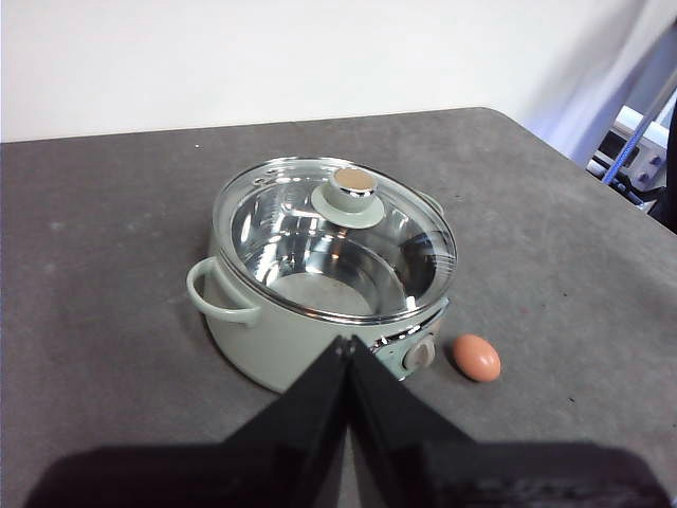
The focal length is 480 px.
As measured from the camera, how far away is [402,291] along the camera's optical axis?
21.09 inches

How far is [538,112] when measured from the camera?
1.31 metres

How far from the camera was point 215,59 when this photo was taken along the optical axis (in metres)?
0.76

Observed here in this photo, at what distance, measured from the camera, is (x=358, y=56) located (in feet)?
2.93

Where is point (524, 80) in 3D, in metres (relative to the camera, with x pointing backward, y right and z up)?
(-1.188, 0.438, 0.428)

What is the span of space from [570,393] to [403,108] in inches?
27.44

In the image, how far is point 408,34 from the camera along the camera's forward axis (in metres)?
0.92

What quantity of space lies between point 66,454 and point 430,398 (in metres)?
0.34

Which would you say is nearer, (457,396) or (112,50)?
(457,396)

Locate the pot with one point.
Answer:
(316, 308)

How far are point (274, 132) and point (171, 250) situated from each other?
347mm

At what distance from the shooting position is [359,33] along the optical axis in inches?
33.81

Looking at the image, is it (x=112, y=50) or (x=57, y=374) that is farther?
(x=112, y=50)

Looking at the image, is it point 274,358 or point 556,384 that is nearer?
point 274,358

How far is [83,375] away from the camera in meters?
0.44

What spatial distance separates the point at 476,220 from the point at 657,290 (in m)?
0.29

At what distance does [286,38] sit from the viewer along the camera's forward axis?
794 millimetres

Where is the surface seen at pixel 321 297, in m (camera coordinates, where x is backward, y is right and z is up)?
(-0.559, -0.029, -0.051)
